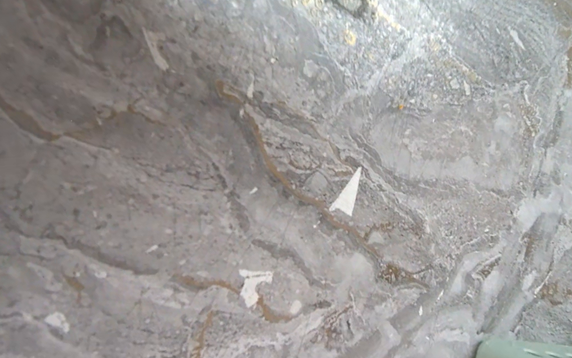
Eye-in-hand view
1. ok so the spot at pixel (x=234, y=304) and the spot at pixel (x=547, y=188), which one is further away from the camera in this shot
The spot at pixel (x=547, y=188)
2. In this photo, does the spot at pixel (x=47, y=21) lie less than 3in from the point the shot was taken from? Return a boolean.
False
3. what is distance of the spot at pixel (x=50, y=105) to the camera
5.9in
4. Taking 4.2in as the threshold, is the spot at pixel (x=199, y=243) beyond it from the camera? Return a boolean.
True
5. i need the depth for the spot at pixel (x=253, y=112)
6.5in
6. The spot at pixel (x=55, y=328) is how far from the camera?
6.0in
